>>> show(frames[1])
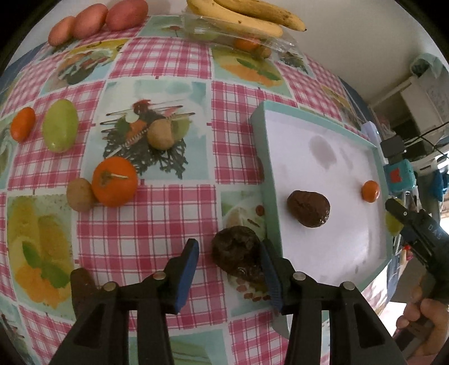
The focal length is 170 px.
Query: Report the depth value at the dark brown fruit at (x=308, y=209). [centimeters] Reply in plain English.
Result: Maybe 14.3 cm.
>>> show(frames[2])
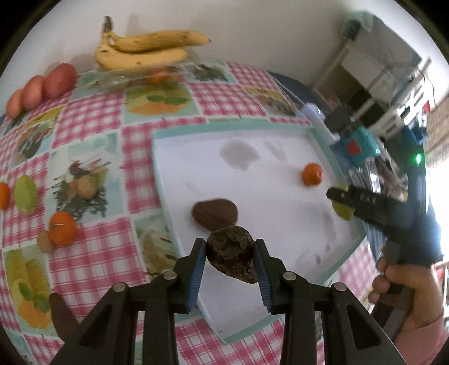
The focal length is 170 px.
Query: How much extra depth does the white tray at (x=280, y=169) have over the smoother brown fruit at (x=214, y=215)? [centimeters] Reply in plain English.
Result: It's 8.7 cm farther away.
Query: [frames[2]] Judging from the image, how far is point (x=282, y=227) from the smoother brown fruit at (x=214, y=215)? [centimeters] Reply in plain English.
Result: Just about 9.8 cm.
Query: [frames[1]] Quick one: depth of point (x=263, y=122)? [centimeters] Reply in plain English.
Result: It's 14.0 cm away.
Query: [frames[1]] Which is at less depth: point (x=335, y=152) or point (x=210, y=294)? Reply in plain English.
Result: Point (x=210, y=294), it seems.
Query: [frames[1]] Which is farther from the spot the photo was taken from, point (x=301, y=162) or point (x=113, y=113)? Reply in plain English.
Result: Point (x=301, y=162) is the farther one.
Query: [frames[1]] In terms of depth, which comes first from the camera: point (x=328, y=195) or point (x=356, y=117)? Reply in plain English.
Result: Closer: point (x=328, y=195)
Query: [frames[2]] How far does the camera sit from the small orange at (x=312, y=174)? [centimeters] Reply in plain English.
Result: Roughly 23.4 cm.
